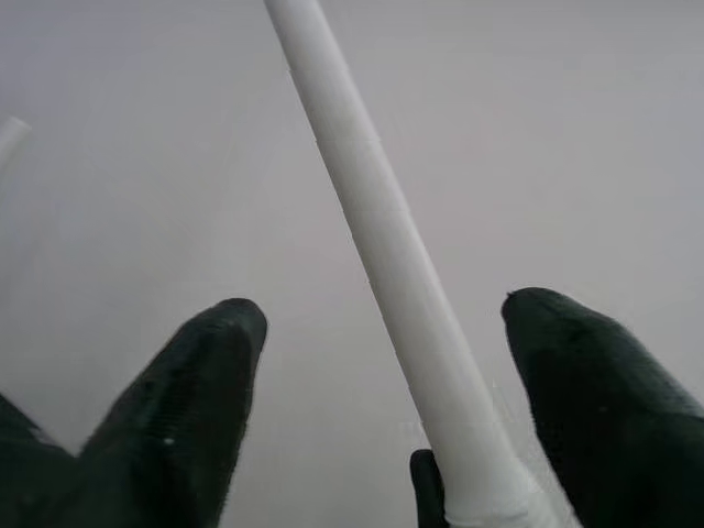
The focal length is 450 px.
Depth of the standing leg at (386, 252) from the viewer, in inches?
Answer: around 4.1 in
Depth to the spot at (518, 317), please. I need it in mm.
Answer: around 90 mm
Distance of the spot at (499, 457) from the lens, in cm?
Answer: around 9.4 cm
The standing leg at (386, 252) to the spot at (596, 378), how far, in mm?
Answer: around 52 mm
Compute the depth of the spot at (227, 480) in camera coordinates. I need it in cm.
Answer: around 7.3 cm
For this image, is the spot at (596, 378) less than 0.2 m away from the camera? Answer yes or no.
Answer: yes
